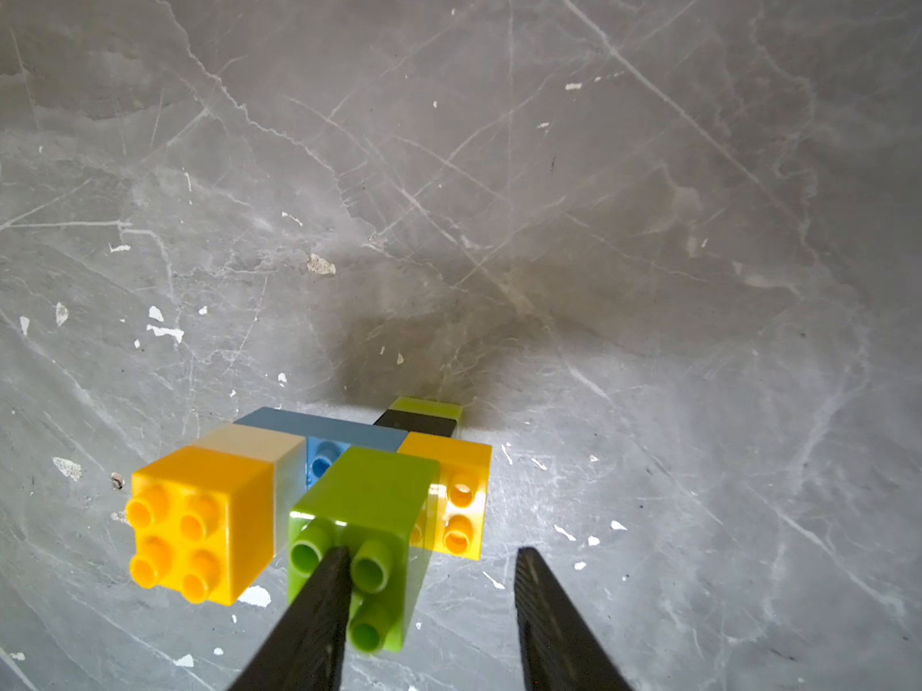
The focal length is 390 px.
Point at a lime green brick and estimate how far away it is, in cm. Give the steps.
Position in the image: (404, 404)
Edge pixels: (395, 400), (461, 415)
Span in the image = sqrt((461 - 395)^2 + (415 - 400)^2) = 68 px
Actual span ≈ 3.3 cm
Depth = focal length * actual span / span in the image = 390 * 3.3 / 68 = 18.9 cm
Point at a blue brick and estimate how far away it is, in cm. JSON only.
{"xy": [331, 435], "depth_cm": 13.5}
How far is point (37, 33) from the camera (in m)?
0.209
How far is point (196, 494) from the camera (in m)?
0.103
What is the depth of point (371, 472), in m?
0.110
